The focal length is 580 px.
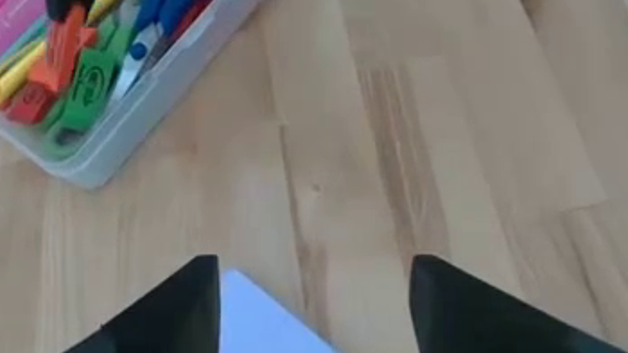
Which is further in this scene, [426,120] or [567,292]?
[426,120]

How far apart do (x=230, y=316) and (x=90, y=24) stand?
0.726 feet

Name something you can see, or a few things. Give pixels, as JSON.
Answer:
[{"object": "orange-red stick", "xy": [69, 45]}]

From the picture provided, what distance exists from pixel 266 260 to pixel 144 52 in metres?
0.145

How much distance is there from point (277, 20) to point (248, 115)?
0.219 feet

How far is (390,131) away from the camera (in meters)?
0.300

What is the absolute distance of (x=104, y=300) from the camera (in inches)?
11.18

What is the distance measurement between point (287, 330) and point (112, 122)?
13.9 centimetres

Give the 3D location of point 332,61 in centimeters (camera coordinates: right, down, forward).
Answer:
(1.0, -6.4, 32.6)

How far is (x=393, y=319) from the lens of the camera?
25.6 centimetres

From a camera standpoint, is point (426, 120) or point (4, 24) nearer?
point (426, 120)

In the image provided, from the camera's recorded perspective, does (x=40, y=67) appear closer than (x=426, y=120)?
No

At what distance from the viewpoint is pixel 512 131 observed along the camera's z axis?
0.288m

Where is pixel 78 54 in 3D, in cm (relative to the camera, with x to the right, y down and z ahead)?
(-13.9, -7.2, 33.2)

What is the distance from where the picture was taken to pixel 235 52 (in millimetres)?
342

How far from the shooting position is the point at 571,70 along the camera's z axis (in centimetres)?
29.7

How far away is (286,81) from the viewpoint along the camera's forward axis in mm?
326

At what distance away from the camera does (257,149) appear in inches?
12.15
